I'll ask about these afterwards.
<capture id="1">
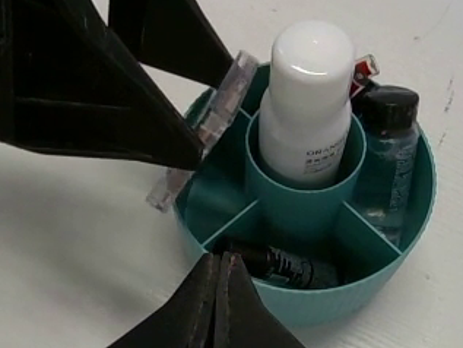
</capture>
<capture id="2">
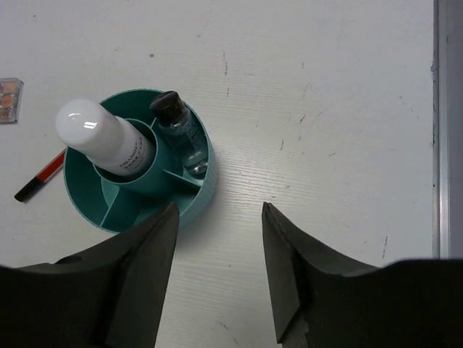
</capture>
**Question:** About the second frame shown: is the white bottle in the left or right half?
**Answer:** left

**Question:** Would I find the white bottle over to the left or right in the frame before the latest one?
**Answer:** right

